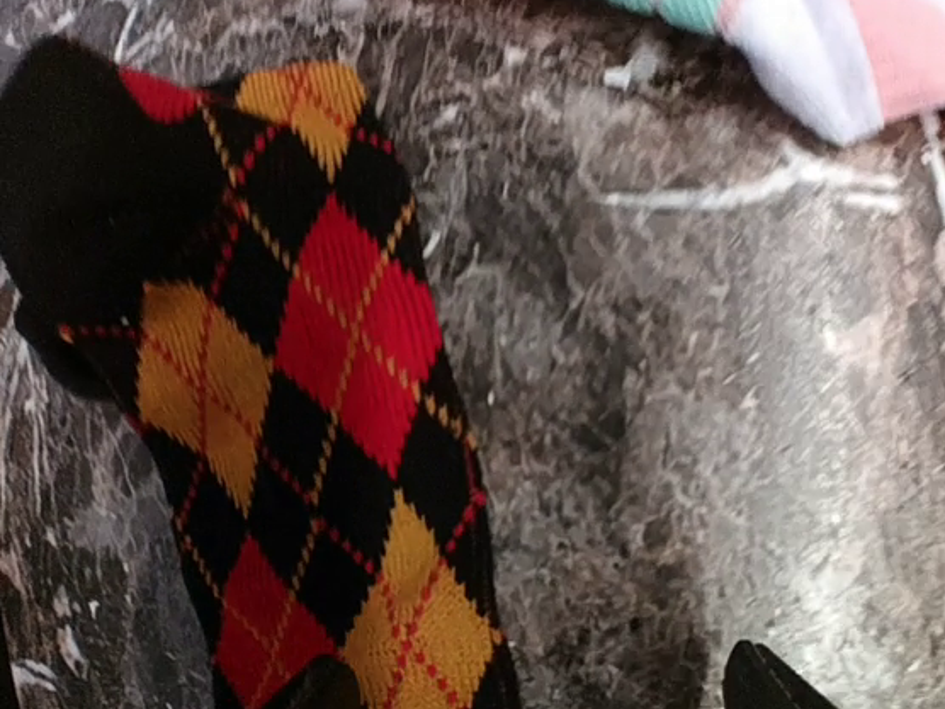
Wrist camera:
<question>Looking down the gripper's axis, how far ahead of the tips is the argyle sock seen at (306, 424)? A rough figure will do. Reply in plain English.</question>
<answer>Along where the gripper points, the separation between its tips and the argyle sock seen at (306, 424) is 35 millimeters.</answer>
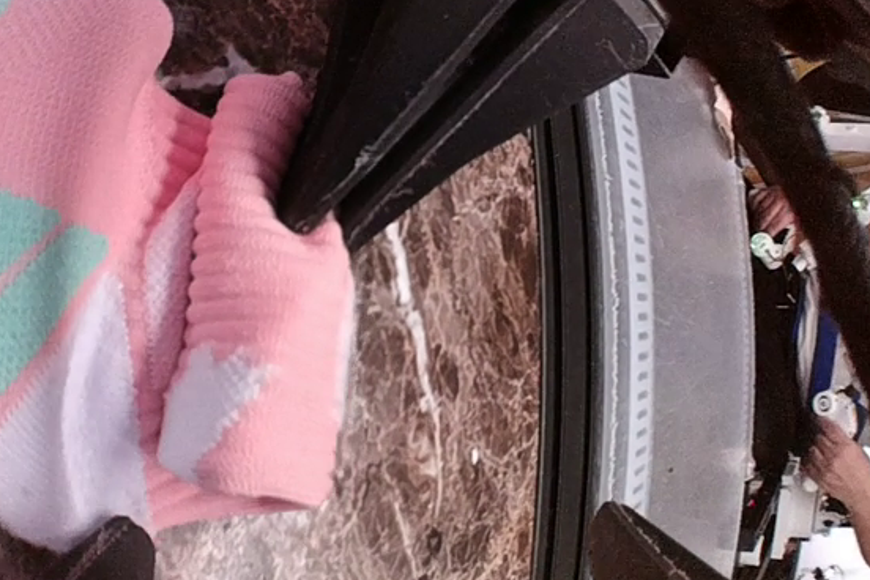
<question>Looking down the gripper's axis, how far ahead of the tips is the pink sock seen at (27, 197)? A rough figure will do. Reply in plain English.</question>
<answer>Along where the gripper points, the separation between its tips and the pink sock seen at (27, 197) is 16 millimeters.</answer>
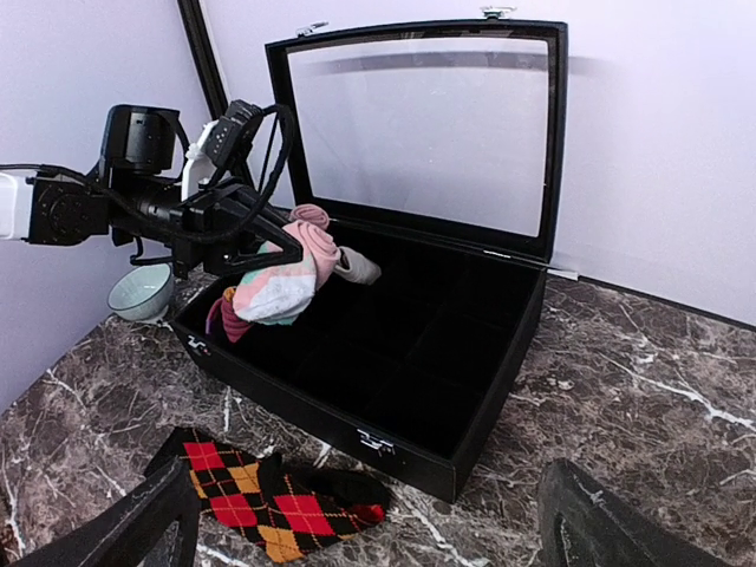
<question>Looking down the gripper's axis, how far ahead of the tips is the black argyle sock seen at (266, 490)? A rough figure will do. Reply in plain English.</question>
<answer>Along where the gripper points, the separation between its tips and the black argyle sock seen at (266, 490) is 135 millimeters.</answer>
